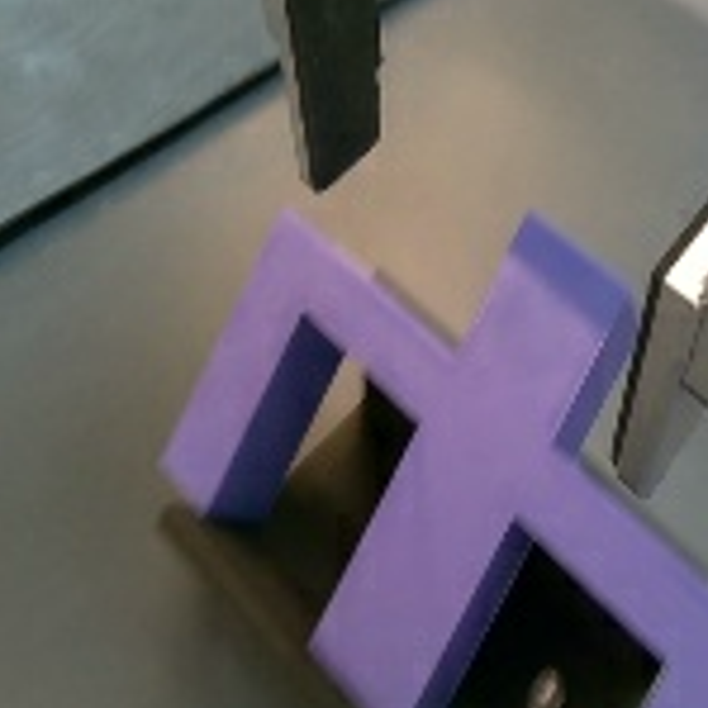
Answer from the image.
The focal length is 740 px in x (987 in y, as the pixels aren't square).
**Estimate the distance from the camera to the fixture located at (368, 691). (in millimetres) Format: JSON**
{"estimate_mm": 181}

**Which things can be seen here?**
Purple angular piece, dark brown base, two gripper fingers, grey-green panel, greyish surface

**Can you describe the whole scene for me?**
A purple piece with straight arms and open gaps sits on a dark brown base on a plain greyish-beige surface. Two gripper fingers reach in from the top and the right, and a grey-green panel with a dark edge fills the upper left corner. The image is somewhat blurry.

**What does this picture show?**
It shows a close-up of a purple, angular branching piece resting on a dark brown base, with two gripper fingers above it.

